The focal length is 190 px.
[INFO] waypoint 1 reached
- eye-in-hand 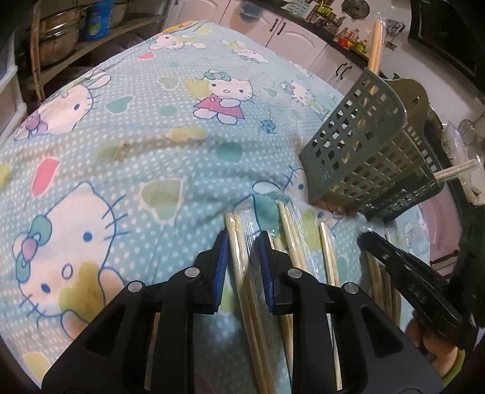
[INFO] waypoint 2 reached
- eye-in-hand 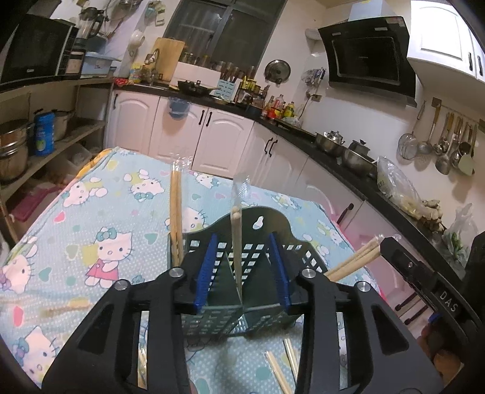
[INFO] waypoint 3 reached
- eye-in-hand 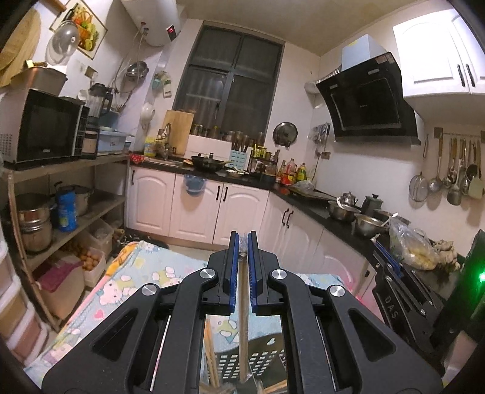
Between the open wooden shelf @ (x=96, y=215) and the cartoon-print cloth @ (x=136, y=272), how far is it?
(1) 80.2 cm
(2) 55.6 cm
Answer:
(1) 80.2 cm
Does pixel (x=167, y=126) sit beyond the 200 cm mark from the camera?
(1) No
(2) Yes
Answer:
(1) No
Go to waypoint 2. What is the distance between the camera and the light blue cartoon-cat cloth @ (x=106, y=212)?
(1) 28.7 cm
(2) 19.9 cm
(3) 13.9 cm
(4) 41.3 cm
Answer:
(1) 28.7 cm
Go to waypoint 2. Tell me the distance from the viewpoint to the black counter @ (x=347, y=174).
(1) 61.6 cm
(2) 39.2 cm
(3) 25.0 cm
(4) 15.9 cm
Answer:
(1) 61.6 cm
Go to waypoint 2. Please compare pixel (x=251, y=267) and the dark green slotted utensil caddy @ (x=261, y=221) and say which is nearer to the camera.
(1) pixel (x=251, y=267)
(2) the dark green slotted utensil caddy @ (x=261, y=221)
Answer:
(2) the dark green slotted utensil caddy @ (x=261, y=221)
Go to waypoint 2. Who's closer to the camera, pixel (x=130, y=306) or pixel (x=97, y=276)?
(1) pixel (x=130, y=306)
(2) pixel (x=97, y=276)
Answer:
(1) pixel (x=130, y=306)
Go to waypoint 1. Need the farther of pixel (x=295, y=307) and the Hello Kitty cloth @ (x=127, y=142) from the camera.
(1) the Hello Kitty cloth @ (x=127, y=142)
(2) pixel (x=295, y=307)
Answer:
(1) the Hello Kitty cloth @ (x=127, y=142)
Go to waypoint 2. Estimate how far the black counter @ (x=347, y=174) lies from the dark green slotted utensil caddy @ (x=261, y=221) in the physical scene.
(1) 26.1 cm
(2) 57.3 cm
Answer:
(2) 57.3 cm
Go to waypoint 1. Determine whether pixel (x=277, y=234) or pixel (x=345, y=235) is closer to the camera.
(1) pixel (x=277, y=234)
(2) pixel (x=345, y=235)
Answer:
(1) pixel (x=277, y=234)
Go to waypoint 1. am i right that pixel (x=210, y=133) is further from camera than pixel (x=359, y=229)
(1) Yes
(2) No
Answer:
(2) No
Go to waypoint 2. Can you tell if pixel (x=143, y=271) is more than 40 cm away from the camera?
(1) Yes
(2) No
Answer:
(2) No
